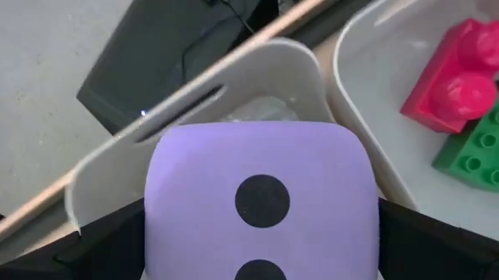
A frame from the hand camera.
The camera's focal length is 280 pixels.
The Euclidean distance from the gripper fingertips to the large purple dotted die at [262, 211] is 2.3 centimetres.
